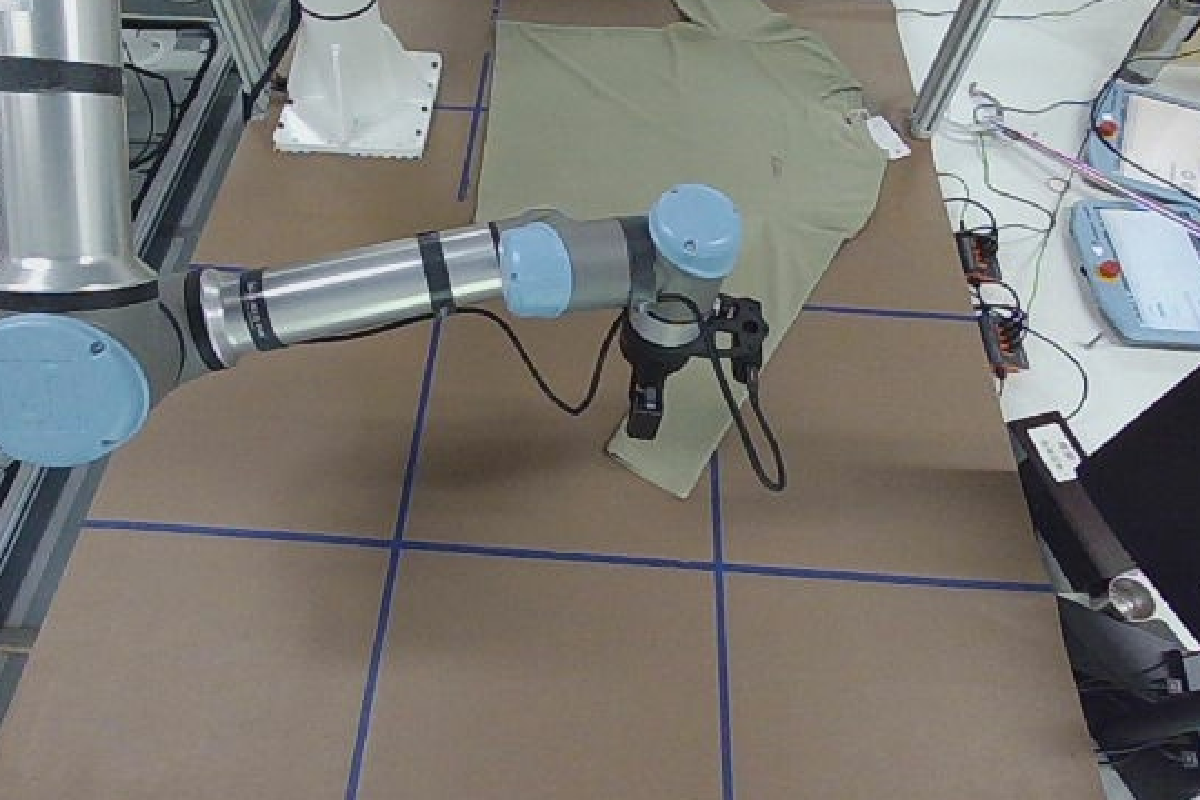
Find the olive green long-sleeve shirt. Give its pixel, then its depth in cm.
(738, 96), 150.0 cm
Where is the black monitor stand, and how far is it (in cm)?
(1150, 712), 90.7 cm
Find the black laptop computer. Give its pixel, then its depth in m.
(1172, 492), 0.881 m
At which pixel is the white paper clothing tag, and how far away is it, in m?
(883, 132), 1.436 m
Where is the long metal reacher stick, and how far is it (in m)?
(990, 112), 1.625 m
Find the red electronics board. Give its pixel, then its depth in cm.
(976, 250), 137.6 cm
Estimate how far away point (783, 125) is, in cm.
145.1
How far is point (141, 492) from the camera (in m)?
1.06
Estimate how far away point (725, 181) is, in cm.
137.3
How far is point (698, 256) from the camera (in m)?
0.64
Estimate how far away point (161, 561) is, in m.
1.01
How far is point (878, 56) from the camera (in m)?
1.57
